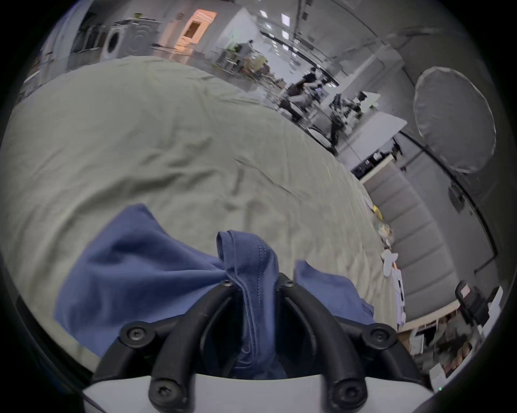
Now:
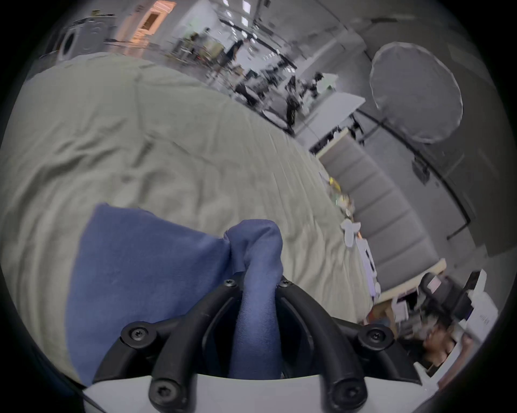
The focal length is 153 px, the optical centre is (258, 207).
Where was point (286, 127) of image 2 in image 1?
[330, 146]
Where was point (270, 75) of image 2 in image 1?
[314, 91]
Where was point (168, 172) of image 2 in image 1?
[262, 202]
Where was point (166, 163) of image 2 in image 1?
[258, 193]
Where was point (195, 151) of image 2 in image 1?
[277, 180]
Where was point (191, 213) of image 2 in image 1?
[285, 243]
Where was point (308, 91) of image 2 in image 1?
[352, 111]
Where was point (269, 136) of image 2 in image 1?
[324, 161]
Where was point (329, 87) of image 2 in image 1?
[371, 107]
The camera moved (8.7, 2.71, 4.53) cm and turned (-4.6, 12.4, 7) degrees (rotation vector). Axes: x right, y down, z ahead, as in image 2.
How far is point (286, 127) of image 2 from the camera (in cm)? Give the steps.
In image 1: (330, 146)
Lens distortion: too large to triangulate
Depth by eye ≈ 247.1 cm
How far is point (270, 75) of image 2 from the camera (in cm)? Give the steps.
In image 1: (314, 91)
Lens distortion: too large to triangulate
Depth by eye ≈ 286.9 cm
